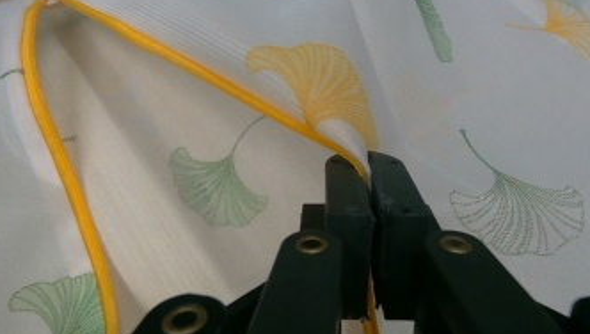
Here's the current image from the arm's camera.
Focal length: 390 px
> Which of these is closer to the viewer: the spot at pixel (x=489, y=150) or the spot at pixel (x=368, y=260)?
the spot at pixel (x=368, y=260)
> Which of these is closer to the viewer: the spot at pixel (x=347, y=171) or the spot at pixel (x=388, y=135)?
the spot at pixel (x=347, y=171)
> Which of these is closer to the viewer: the spot at pixel (x=382, y=256) or the spot at pixel (x=86, y=278)?
the spot at pixel (x=382, y=256)
> Estimate the distance between the camera and the spot at pixel (x=160, y=13). A rough figure will do.
19 centimetres
